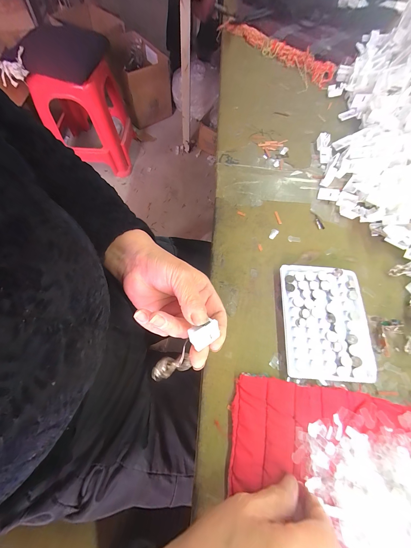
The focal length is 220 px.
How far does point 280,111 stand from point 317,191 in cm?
18.8

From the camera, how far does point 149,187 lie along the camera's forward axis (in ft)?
4.20

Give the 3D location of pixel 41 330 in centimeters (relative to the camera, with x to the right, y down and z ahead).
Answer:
(-10.9, 3.8, 14.7)

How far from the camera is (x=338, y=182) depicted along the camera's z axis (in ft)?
1.17

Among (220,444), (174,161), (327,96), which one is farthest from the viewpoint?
(174,161)

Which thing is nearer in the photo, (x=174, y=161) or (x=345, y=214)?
(x=345, y=214)

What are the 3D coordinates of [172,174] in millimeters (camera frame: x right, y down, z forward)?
(-194, -589, 1311)

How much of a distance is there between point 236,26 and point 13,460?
0.80 meters

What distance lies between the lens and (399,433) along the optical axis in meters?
0.22

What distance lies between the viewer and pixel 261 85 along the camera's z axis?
1.420 ft

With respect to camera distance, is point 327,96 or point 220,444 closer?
point 220,444

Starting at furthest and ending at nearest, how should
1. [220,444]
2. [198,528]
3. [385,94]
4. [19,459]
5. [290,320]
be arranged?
[385,94] > [290,320] > [220,444] > [198,528] > [19,459]

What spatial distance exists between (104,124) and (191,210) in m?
0.59

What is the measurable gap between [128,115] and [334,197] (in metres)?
1.36

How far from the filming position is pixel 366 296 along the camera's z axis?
286 mm

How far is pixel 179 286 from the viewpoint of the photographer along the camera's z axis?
0.674 feet

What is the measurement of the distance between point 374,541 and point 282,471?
3.28 inches

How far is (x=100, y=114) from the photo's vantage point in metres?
1.04

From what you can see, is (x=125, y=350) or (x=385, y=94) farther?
(x=385, y=94)

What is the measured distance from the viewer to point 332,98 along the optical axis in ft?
1.45

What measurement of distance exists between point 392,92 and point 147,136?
4.368 ft

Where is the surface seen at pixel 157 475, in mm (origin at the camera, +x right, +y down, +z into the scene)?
(-61, 256, 280)

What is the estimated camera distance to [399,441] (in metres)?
0.21
